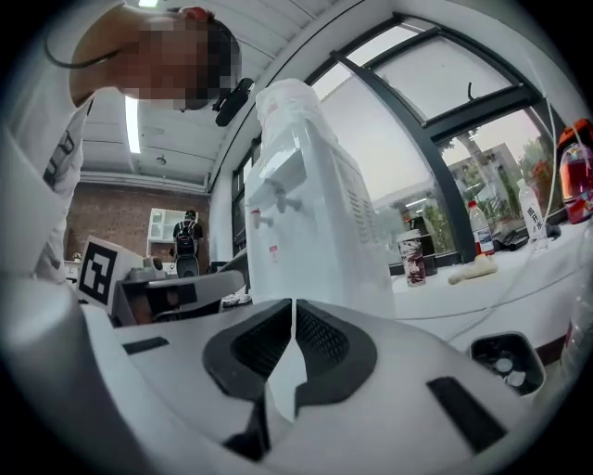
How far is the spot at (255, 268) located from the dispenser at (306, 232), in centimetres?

19.6 cm

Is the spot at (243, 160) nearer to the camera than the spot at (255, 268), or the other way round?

The spot at (255, 268)

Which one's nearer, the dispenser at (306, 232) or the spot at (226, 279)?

The spot at (226, 279)

